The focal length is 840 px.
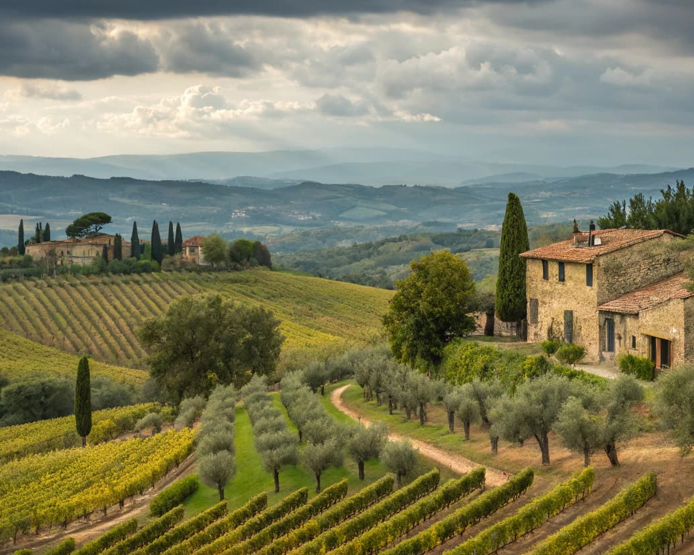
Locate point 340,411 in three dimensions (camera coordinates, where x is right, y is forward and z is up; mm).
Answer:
(-345, 45626, -7370)

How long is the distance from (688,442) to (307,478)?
15.9 metres

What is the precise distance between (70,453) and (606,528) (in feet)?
116

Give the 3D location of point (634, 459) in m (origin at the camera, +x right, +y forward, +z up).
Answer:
(9.38, 27.04, -5.96)

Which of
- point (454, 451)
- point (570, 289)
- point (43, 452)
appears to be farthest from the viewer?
point (43, 452)

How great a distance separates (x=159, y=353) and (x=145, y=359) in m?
2.59

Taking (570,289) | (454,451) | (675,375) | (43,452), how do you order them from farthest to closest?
1. (43,452)
2. (570,289)
3. (454,451)
4. (675,375)

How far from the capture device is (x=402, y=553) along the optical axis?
23288mm

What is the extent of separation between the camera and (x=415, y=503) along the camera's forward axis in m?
27.5

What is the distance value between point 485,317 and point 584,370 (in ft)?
42.2

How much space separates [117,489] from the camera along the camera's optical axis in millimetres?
36664

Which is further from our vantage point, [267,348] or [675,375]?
[267,348]

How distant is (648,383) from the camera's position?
32260 mm

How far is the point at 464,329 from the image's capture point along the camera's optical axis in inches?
1765

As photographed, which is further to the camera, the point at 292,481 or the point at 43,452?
the point at 43,452

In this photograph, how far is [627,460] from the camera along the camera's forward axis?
2717cm

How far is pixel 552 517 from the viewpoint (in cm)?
2441

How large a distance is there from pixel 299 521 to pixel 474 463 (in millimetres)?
7092

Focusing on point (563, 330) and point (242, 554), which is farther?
point (563, 330)

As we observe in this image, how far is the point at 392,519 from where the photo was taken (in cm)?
2569

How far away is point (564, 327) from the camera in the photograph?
1579 inches

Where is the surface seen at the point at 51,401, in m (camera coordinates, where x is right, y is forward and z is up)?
(-25.76, 73.06, -10.87)

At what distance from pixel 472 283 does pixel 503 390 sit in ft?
34.0
